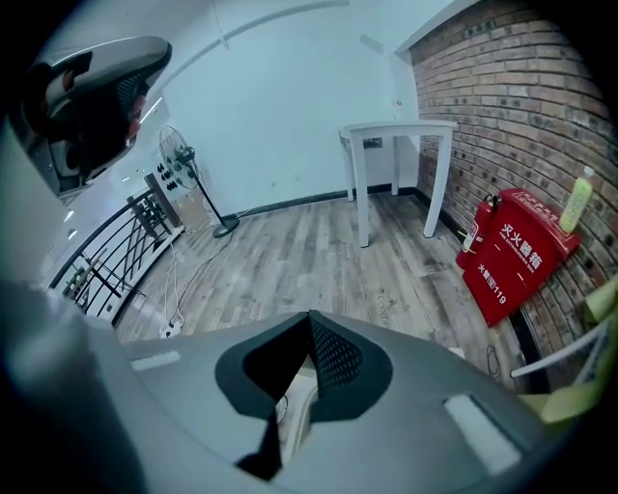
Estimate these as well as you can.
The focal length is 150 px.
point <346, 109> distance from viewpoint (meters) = 1.04
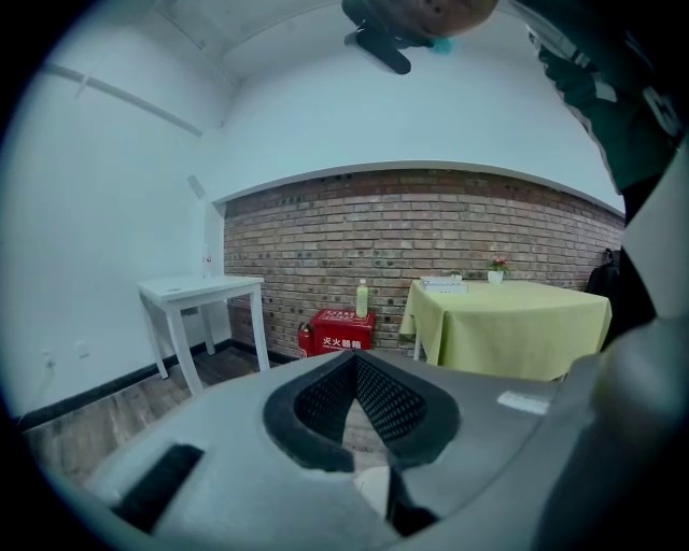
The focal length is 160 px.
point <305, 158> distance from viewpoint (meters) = 0.89
